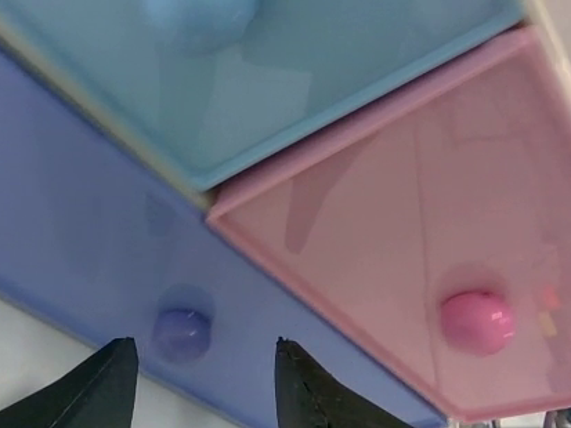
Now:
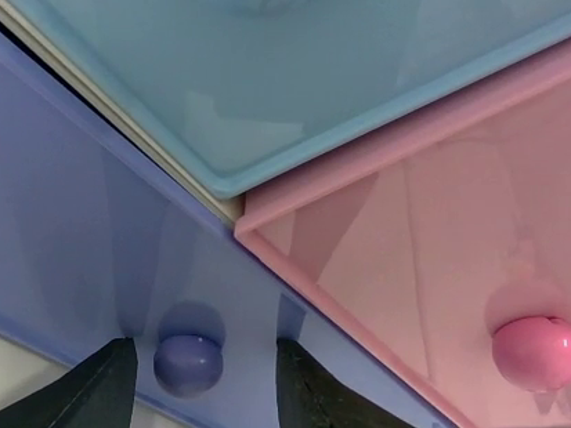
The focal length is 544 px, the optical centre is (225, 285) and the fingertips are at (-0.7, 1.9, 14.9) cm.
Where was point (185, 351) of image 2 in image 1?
[178, 324]
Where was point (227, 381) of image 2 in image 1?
[216, 353]
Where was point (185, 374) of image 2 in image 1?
[179, 345]
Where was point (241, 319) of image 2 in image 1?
[226, 297]
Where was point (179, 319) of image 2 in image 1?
[175, 297]
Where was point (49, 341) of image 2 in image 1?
[67, 316]
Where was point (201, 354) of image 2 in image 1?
[192, 327]
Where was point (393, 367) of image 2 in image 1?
[361, 344]
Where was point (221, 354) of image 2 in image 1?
[211, 328]
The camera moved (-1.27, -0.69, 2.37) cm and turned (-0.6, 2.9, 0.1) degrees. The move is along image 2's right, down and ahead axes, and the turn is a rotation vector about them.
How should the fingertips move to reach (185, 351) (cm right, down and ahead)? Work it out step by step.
In image 1: (178, 324)
Lens distortion: small
With the camera's turn undone = (178, 324) rotated by (0.6, -2.9, -0.1) degrees = (150, 319)
Parallax in x = 150 − 185 = -35 px
Pixels from centre = 150 − 225 = -75 px
Depth = (focal length × move right − pixels from centre × move ahead) ÷ parallax = (544 × (-1.27) − (-75) × 2.37) ÷ (-35) = (-690.88 − (-177.75)) ÷ (-35) = -513.13 ÷ (-35) = 14.7 cm
Right of the camera = (x − centre x) × depth ÷ focal length = (185 − 225) × 14.7 ÷ 544 = -1.1 cm
Down from the camera = (y − centre y) × depth ÷ focal length = (351 − 285) × 14.7 ÷ 544 = 1.8 cm
From the fingertips = (right, down, depth) − fingertips = (-1.1, 1.8, 14.7) − (-0.7, 1.9, 14.9) = (-0.4, -0.1, -0.2) cm
Between the fingers? yes
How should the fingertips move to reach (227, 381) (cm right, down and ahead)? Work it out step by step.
In image 1: (216, 353)
Lens distortion: small
With the camera's turn undone = (216, 353) rotated by (0.6, -2.9, -0.1) degrees = (189, 347)
Parallax in x = 189 − 227 = -38 px
Pixels from centre = 189 − 225 = -36 px
Depth = (focal length × move right − pixels from centre × move ahead) ÷ parallax = (544 × (-1.27) − (-36) × 2.37) ÷ (-38) = (-690.88 − (-85.32)) ÷ (-38) = -605.56 ÷ (-38) = 15.9 cm
Right of the camera = (x − centre x) × depth ÷ focal length = (227 − 225) × 15.9 ÷ 544 = 0.1 cm
Down from the camera = (y − centre y) × depth ÷ focal length = (381 − 285) × 15.9 ÷ 544 = 2.8 cm
From the fingertips = (right, down, depth) − fingertips = (0.1, 2.8, 15.9) − (-0.7, 1.9, 14.9) = (0.8, 0.9, 1.0) cm
Between the fingers? maybe
